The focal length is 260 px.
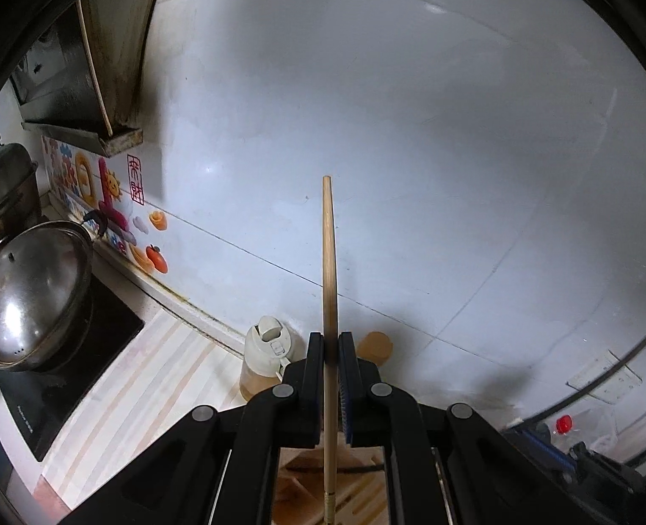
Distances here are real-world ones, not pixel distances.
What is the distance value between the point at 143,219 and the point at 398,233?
15.39 inches

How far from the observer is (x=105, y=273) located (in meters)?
0.45

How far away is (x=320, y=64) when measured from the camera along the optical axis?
0.17 m

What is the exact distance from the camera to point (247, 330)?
40.7cm

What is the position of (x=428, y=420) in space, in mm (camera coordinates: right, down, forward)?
(33, 49, 66)

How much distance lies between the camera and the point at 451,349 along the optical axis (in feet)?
0.92

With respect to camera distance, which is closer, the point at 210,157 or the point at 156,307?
the point at 210,157

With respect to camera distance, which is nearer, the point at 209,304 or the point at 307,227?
the point at 307,227

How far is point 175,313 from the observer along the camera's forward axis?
17.78 inches

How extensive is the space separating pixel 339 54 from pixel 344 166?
0.10m

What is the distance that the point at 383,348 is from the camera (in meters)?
0.24

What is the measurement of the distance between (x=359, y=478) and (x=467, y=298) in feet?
0.67

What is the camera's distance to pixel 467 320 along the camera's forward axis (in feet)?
0.82

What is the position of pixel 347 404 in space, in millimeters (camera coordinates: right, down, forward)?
(8, 45, 74)

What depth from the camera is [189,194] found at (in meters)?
0.29

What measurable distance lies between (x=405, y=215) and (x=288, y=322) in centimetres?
22.1

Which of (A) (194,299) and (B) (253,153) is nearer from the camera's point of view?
(B) (253,153)

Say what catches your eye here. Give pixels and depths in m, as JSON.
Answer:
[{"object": "white tiled wall", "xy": [411, 153], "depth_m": 0.185}, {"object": "white-capped oil jug", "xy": [263, 357], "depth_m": 0.286}, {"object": "kitchen counter", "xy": [127, 390], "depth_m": 0.307}, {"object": "pale wooden chopstick", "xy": [328, 255], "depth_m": 0.134}]
